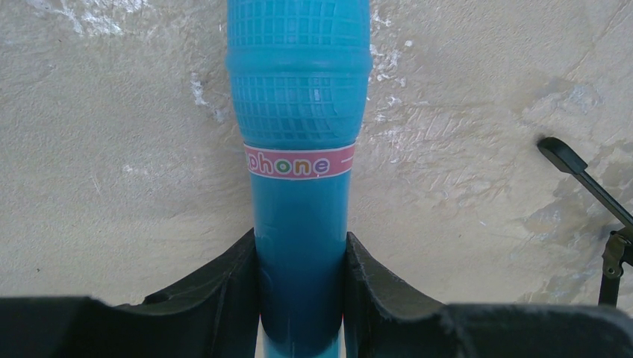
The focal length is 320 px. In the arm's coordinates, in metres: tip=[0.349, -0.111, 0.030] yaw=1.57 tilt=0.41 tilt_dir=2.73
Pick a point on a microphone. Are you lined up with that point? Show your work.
Microphone: pixel (297, 54)
Going straight down, the gripper lands at: (304, 234)
Error right in the picture ~ -0.006 m
Error up in the picture ~ 0.080 m
Picture right, in the arm's axes = (cos(yaw), sin(yaw)) = (cos(1.57), sin(1.57)) = (0.001, 1.000)
Picture up, in the arm's axes = (-sin(yaw), cos(yaw)) = (-1.000, 0.001)
Move = error right * picture right + error up * picture up = -0.006 * (0.001, 1.000) + 0.080 * (-1.000, 0.001) = (-0.080, -0.006) m
New position = tip + move = (0.349, -0.111) + (-0.080, -0.006) = (0.269, -0.117) m
Distance to move = sqrt((-0.080)**2 + (-0.006)**2) = 0.080 m
Lined up (within 0.02 m)? 0.080 >= 0.02, so no
